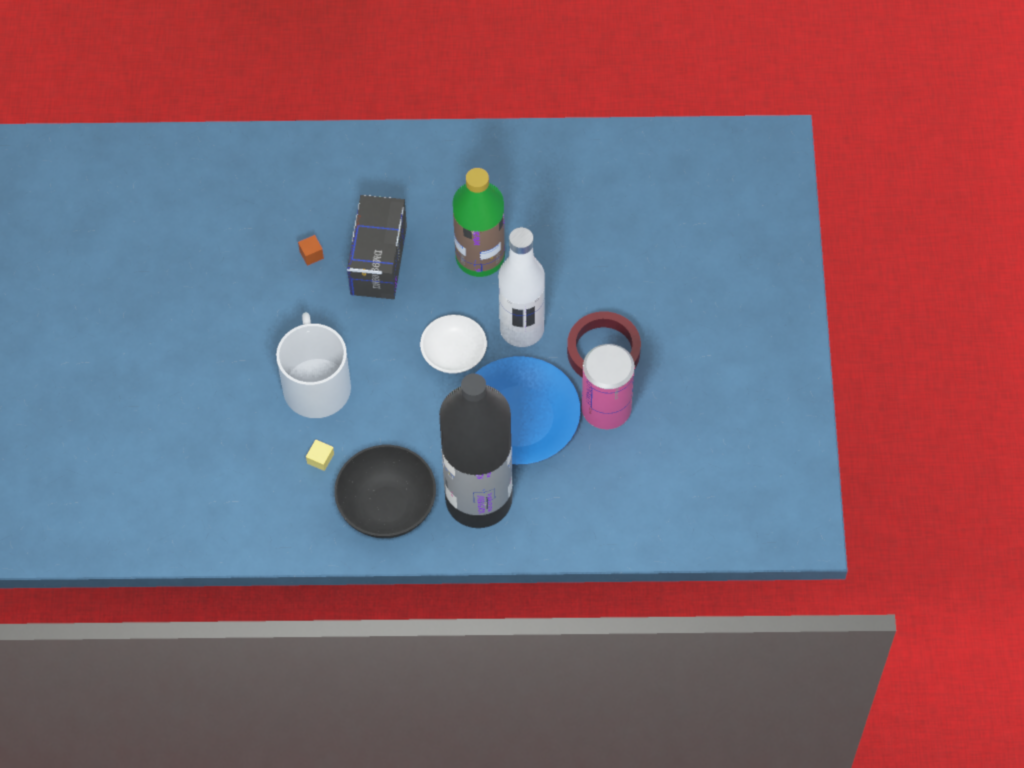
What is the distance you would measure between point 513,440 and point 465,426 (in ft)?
0.926

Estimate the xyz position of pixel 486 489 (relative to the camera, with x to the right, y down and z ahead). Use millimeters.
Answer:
(-32, 133, 3125)

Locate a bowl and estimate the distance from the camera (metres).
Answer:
(453,344), 3.349 metres

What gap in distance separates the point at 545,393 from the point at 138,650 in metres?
0.708

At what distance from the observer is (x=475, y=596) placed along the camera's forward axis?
156.38 inches

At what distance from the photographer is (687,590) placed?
13.039 ft

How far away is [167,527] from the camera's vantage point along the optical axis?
3.227 meters

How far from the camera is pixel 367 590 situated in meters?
3.979

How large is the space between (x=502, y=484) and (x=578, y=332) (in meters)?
0.294

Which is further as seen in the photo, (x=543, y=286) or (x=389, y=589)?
(x=389, y=589)

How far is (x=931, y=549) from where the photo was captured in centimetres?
400.5

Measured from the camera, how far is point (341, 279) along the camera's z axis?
340.4cm

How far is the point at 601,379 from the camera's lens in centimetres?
318.7

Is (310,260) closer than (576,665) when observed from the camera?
No

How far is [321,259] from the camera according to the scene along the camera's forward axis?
3.419 metres

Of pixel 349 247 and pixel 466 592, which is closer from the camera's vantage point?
pixel 349 247

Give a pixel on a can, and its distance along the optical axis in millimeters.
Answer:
(607, 386), 3185 millimeters

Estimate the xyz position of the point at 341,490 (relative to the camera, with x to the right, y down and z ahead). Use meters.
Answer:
(-0.221, 0.138, 3.216)

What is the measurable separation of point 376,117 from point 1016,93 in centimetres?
114.3
